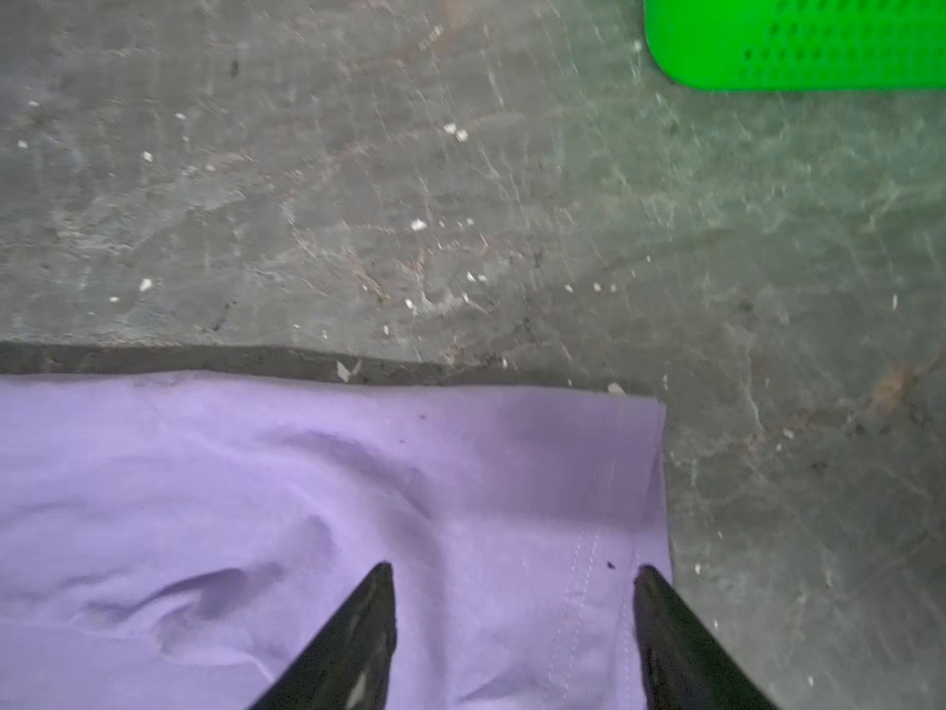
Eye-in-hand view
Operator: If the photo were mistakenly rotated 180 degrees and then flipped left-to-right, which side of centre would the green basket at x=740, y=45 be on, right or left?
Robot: Right
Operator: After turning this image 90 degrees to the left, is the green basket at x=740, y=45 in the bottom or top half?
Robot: Top
